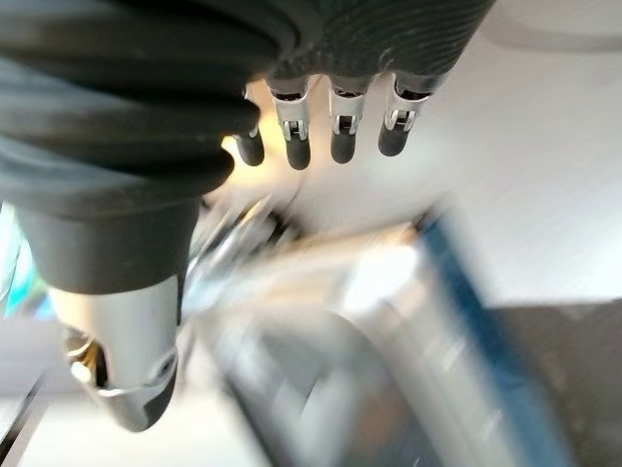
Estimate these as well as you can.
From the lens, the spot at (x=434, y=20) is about 0.071 m away.
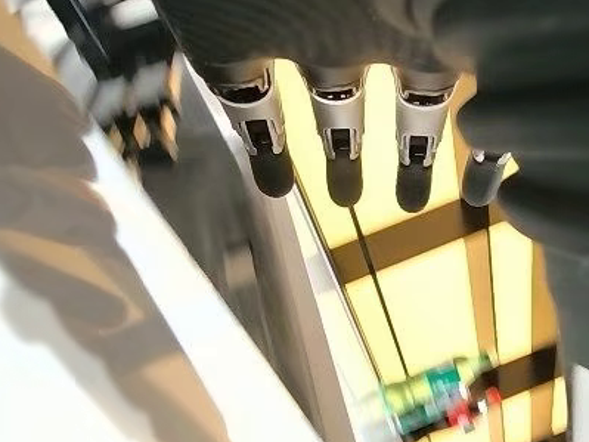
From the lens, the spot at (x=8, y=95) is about 0.092 m away.
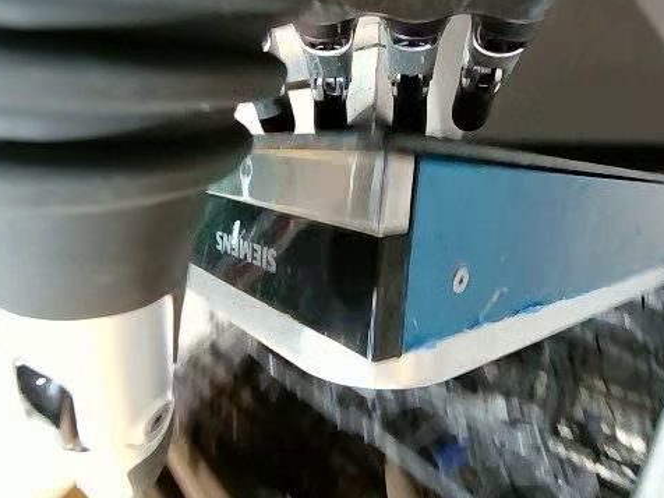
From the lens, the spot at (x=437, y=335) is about 0.101 m away.
